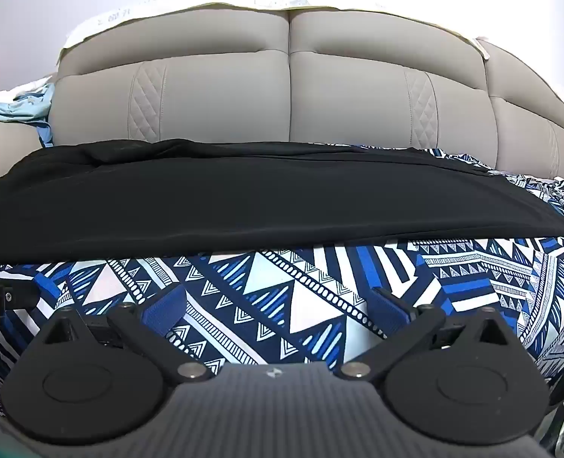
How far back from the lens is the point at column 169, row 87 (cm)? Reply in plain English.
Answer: The point at column 169, row 87 appears at a camera distance of 49.9 centimeters.
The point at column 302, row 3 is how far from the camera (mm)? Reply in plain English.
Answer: The point at column 302, row 3 lies at roughly 520 millimeters from the camera.
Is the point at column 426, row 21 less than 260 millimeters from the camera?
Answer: No
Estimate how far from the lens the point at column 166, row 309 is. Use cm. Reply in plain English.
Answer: The point at column 166, row 309 is at a depth of 10.4 centimeters.
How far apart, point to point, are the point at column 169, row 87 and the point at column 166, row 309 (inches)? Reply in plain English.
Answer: A straight line from the point at column 169, row 87 to the point at column 166, row 309 would be 21.4 inches long.
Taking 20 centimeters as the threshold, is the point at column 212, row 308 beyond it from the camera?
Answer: No
